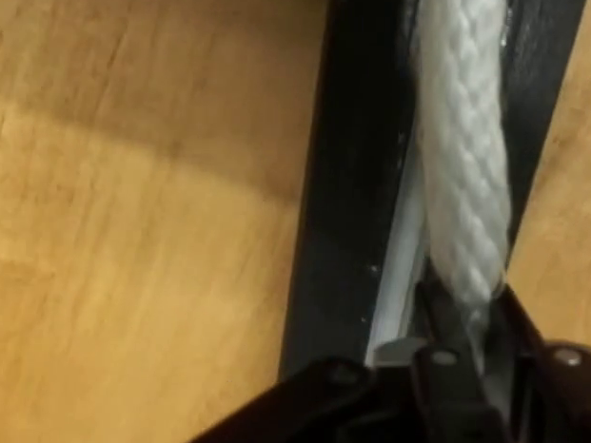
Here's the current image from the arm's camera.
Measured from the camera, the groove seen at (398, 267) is 21.5 centimeters away.
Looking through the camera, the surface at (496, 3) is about 13.1 centimeters away.
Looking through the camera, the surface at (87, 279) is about 27.8 centimeters away.
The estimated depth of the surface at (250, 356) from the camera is 29.7 centimeters.
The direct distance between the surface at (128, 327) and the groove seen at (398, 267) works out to 12.7 centimeters.
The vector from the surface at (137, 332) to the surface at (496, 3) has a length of 20.8 centimeters.
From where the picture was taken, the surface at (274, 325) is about 29.1 centimeters away.
